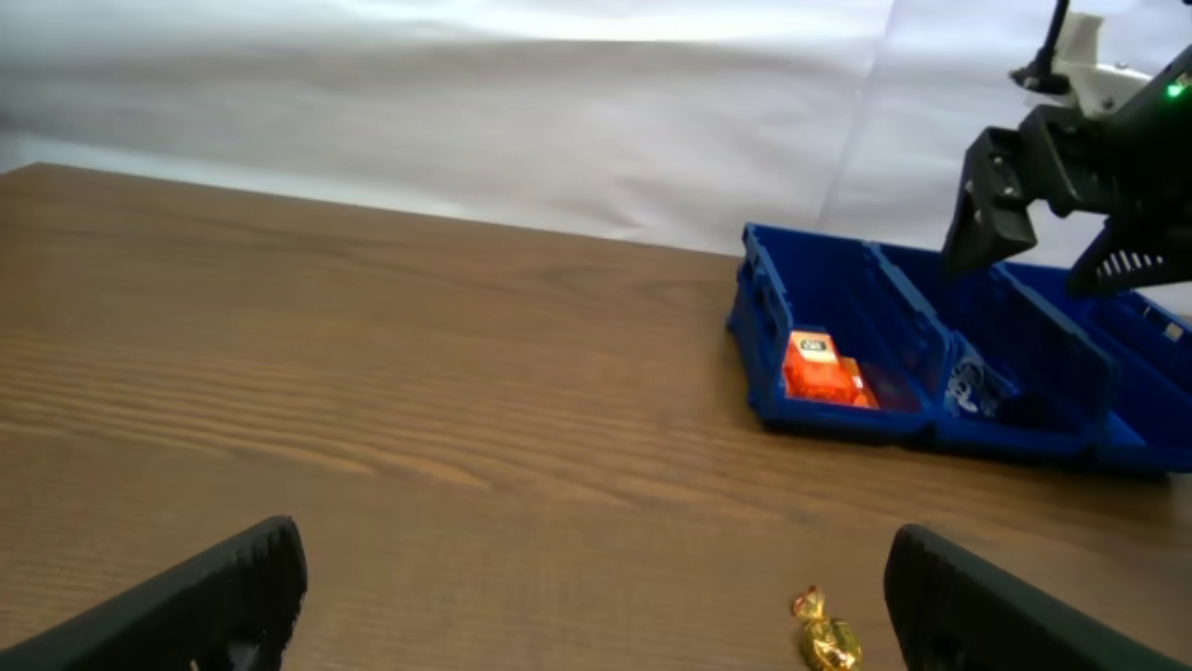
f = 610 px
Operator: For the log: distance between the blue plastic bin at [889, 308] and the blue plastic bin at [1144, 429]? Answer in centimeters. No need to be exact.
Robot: 19 cm.
